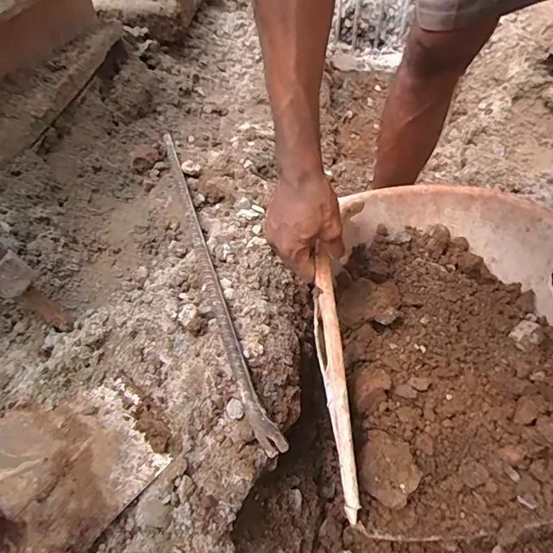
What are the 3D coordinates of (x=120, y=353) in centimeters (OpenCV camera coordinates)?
(-18.6, 9.2, 49.9)

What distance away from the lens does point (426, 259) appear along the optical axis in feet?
1.947

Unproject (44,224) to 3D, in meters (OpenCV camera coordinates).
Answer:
(-0.317, -0.071, 0.576)

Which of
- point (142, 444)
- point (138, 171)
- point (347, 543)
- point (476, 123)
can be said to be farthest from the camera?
point (476, 123)

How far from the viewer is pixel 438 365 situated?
1.595 ft

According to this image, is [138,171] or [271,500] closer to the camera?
[271,500]

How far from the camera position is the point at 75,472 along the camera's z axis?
423 mm

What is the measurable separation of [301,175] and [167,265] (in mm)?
308

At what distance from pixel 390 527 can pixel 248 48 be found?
112.8cm

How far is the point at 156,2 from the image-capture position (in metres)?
0.957

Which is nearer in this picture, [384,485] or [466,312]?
[384,485]

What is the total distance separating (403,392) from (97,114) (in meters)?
0.734

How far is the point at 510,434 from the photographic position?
1.464 ft

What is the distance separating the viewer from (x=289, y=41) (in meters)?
0.361

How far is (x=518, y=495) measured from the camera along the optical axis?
16.54 inches

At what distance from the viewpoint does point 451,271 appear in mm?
596

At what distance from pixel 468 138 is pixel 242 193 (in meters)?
0.653

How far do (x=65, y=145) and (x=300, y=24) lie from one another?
1.746 feet

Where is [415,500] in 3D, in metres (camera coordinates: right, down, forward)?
(0.138, 0.223, 0.417)

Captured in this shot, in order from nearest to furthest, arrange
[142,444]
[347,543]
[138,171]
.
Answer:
[142,444]
[347,543]
[138,171]

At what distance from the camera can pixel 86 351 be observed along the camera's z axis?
0.486m

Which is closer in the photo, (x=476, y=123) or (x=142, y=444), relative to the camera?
(x=142, y=444)

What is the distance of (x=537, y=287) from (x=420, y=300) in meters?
0.147
